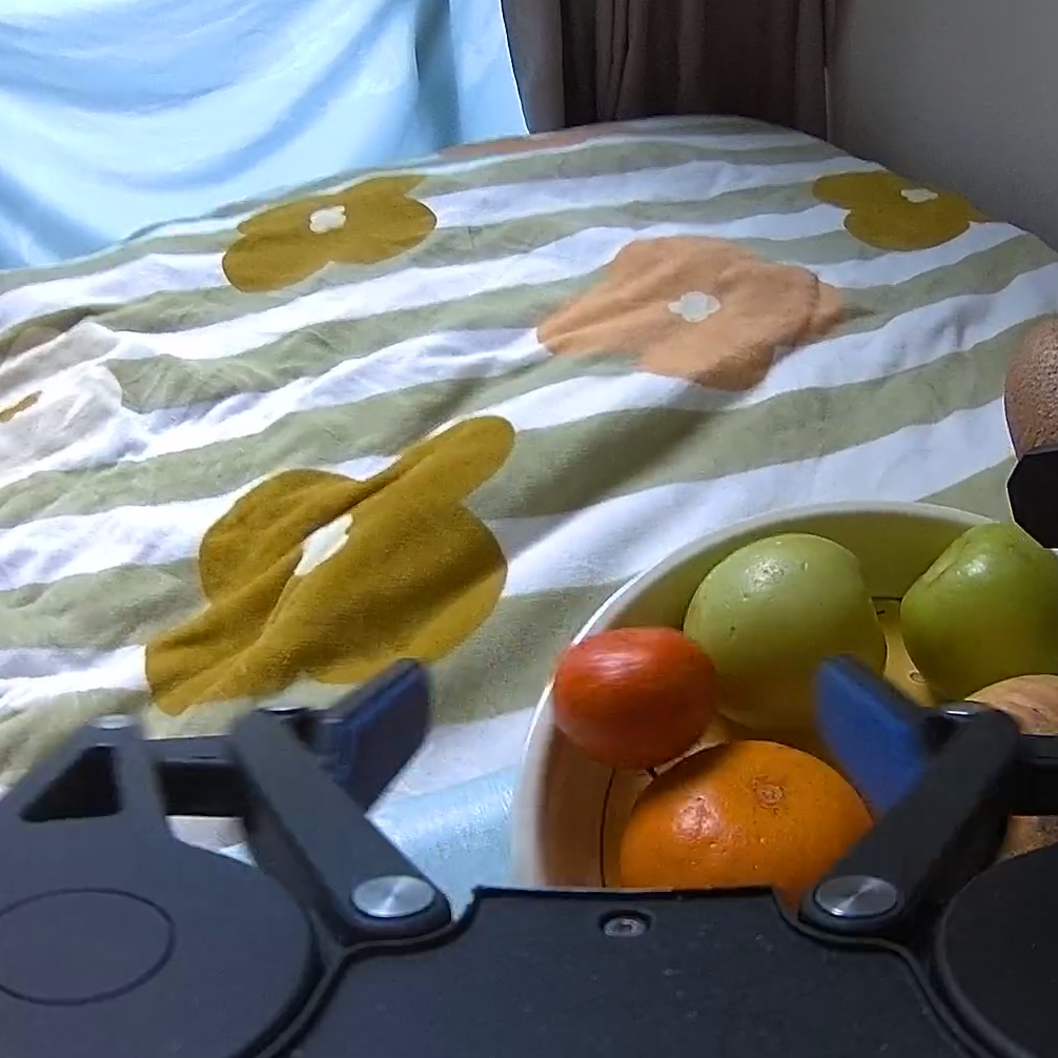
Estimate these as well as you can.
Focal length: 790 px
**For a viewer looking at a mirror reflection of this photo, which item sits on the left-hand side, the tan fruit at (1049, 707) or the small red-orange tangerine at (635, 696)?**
The tan fruit.

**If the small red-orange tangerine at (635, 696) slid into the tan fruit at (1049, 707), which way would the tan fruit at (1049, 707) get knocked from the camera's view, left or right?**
Right.

